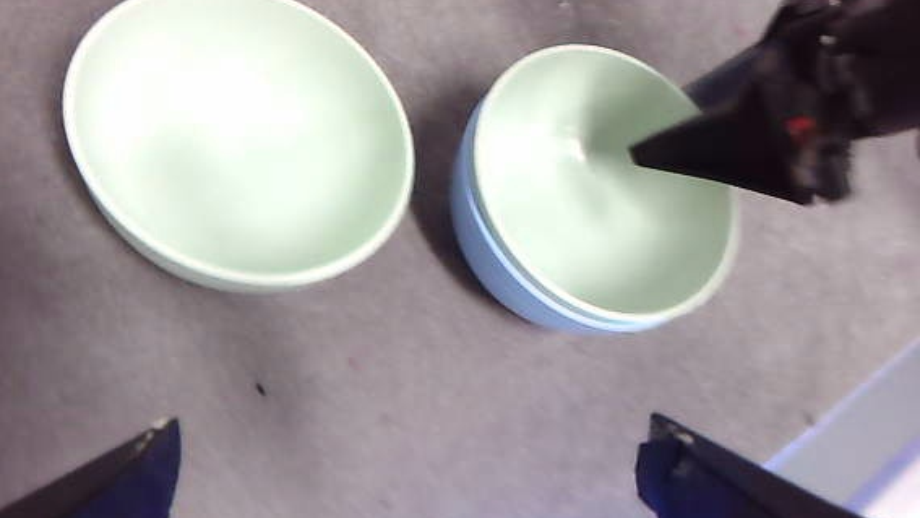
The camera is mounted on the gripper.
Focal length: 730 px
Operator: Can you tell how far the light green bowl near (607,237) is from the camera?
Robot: 40.0 centimeters.
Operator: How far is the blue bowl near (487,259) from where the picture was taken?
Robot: 33.6 centimeters.
